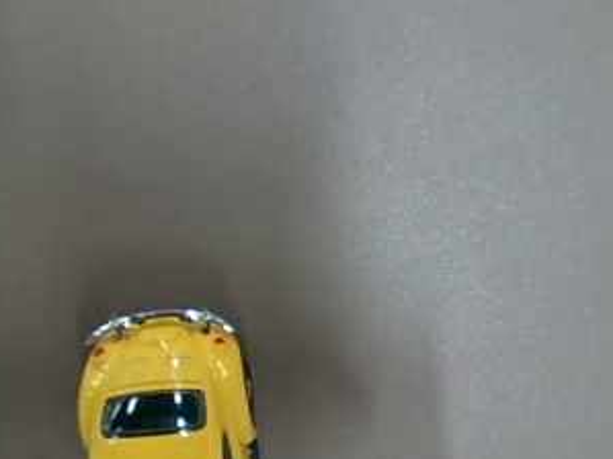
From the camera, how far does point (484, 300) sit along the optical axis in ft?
0.691

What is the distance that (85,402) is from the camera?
0.177 metres

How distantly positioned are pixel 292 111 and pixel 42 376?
0.323ft

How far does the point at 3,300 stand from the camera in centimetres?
21.3

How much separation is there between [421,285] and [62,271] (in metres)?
0.096

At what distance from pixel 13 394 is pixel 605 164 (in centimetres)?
16.9

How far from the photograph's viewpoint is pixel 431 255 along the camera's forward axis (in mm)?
210

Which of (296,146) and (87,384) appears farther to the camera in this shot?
(296,146)

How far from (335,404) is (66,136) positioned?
0.101m

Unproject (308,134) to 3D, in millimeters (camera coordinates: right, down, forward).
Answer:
(0, -25, 209)

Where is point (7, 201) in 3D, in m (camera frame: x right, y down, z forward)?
(-0.081, -0.007, 0.211)

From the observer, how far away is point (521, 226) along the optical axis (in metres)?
0.209

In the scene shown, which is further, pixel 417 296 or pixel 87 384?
pixel 417 296

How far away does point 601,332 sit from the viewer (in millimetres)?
211

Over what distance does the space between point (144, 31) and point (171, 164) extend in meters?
0.036

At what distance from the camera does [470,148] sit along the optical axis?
209 millimetres

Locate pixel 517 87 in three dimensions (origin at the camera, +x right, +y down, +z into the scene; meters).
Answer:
(0.054, -0.037, 0.207)

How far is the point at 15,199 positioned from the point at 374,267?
98 millimetres

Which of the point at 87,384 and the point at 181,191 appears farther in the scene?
the point at 181,191

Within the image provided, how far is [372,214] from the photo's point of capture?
21.0 centimetres

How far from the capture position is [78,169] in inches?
8.27
